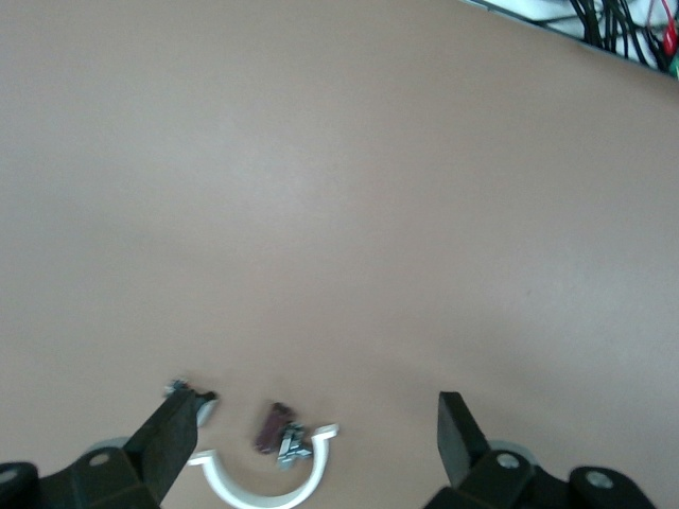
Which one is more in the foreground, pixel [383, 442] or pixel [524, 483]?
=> Pixel [524, 483]
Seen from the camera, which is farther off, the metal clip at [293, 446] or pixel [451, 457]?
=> The metal clip at [293, 446]
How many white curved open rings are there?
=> There is one white curved open ring.
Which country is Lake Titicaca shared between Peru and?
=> Peru shares Lake Titicaca with Bolivia.
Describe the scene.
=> A plain beige surface fills most of the view, with black gripper fingers at the bottom left and bottom right. Between them lie a white curved piece and some small dark and metallic items. A bundle of dark cables shows in the top right corner.
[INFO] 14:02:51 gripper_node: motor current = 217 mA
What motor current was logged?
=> The logged motor current was 217 mA.
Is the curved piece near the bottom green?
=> No, the curved piece is white.
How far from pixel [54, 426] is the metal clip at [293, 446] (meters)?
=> About 0.348m
